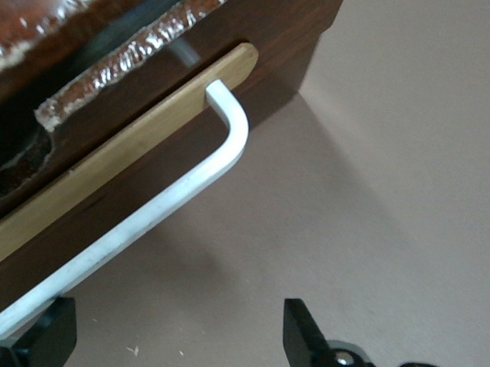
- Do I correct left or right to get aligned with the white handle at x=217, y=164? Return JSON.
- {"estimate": "right"}
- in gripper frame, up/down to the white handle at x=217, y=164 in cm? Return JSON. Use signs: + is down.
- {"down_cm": -7.1}
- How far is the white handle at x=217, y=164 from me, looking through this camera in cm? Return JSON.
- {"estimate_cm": 14.2}
